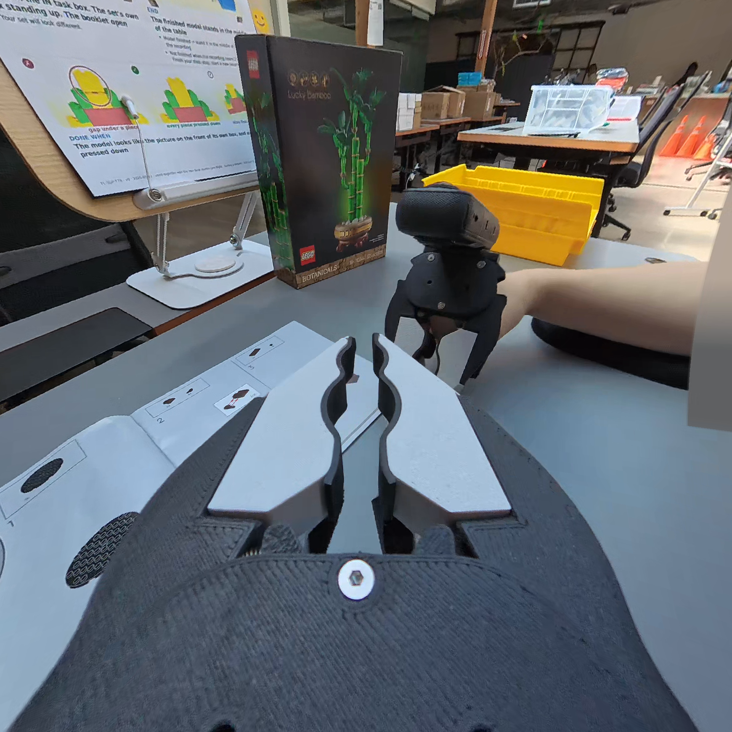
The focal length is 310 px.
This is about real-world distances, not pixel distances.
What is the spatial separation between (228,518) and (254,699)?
0.100ft

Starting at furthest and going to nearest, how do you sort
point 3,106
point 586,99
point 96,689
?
point 586,99
point 3,106
point 96,689

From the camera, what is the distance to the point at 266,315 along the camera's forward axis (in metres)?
0.405

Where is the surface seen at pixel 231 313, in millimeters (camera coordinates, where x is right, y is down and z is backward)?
(-178, -69, -407)

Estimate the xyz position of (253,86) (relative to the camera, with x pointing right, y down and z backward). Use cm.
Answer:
(-11.9, -29.4, -32.3)

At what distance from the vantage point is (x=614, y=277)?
299 millimetres

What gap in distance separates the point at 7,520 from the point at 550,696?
320 mm

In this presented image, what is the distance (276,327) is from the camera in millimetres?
385

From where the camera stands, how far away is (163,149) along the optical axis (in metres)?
0.331

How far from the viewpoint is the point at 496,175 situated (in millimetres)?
668

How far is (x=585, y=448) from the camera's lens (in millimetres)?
257

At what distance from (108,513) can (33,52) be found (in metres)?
0.380

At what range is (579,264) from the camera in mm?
538

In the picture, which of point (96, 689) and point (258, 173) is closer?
point (96, 689)

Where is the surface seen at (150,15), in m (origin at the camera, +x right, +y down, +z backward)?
(-0.220, -0.358, -0.313)

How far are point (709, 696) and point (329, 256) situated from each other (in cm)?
50.8

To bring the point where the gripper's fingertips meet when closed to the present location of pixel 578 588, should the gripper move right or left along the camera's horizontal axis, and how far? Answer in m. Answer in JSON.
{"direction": "right", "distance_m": 0.037}

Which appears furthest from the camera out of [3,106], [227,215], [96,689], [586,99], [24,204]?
[227,215]

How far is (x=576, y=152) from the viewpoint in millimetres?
1377

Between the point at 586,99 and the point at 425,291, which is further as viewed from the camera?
the point at 586,99

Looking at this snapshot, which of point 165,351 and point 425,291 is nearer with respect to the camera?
point 425,291

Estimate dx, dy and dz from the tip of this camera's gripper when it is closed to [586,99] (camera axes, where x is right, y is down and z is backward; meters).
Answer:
(1.078, -1.288, -1.349)

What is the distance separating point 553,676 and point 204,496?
0.067 metres

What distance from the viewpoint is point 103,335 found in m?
0.369

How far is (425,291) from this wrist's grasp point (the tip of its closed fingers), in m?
0.118

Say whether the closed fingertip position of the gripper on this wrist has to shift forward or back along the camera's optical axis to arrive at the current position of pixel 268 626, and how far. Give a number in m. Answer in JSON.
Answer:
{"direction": "back", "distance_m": 0.108}

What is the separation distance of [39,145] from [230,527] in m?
0.396
